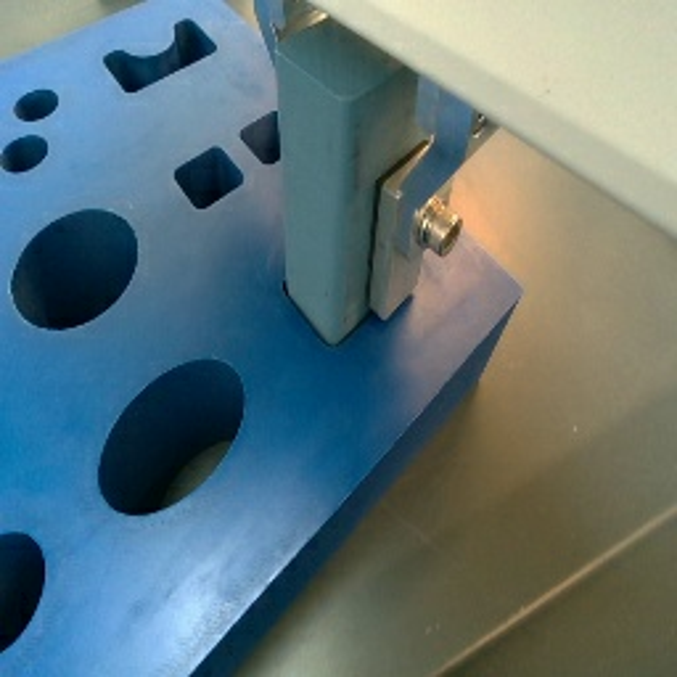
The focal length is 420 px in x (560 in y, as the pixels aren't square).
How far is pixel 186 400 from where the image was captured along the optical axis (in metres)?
0.150

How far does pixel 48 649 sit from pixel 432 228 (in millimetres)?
130

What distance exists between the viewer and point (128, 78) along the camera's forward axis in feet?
0.721

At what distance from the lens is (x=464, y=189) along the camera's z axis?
0.256 m

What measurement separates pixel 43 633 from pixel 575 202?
0.297m

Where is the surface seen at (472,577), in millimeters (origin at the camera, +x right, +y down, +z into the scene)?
(56, 70, 163)

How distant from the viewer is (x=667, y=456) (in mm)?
188

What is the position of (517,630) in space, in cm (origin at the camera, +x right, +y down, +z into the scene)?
(7.1, 8.2, 15.5)

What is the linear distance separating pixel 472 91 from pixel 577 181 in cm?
23.9

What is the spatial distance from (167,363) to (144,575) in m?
0.051

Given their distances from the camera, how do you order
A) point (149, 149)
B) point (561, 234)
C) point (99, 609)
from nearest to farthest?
point (99, 609), point (149, 149), point (561, 234)

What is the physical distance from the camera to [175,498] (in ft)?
0.535

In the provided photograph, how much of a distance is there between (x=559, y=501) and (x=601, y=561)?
0.022m

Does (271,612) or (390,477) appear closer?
(271,612)

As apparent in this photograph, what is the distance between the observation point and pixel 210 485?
0.123 metres

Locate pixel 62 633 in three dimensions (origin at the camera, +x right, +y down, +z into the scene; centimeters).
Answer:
(-6.8, 5.6, 10.4)

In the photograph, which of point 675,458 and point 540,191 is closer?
point 675,458

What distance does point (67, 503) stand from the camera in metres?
0.118

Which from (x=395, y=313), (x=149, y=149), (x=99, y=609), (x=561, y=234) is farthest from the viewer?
(x=561, y=234)

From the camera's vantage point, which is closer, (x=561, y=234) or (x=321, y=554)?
(x=321, y=554)

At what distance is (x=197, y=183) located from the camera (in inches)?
7.37

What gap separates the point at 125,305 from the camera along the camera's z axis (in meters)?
0.147

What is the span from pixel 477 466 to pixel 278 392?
0.320 ft
